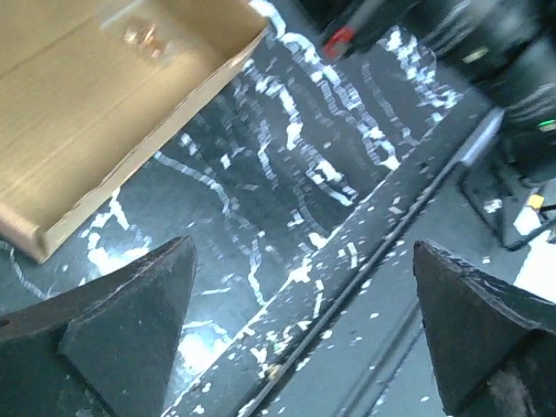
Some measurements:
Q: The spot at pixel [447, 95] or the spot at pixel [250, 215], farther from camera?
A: The spot at pixel [447, 95]
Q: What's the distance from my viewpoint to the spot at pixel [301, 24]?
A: 35.4cm
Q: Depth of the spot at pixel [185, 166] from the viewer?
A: 28.2cm
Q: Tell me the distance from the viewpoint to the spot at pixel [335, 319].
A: 30.6cm
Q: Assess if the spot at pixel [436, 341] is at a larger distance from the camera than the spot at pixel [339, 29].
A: No
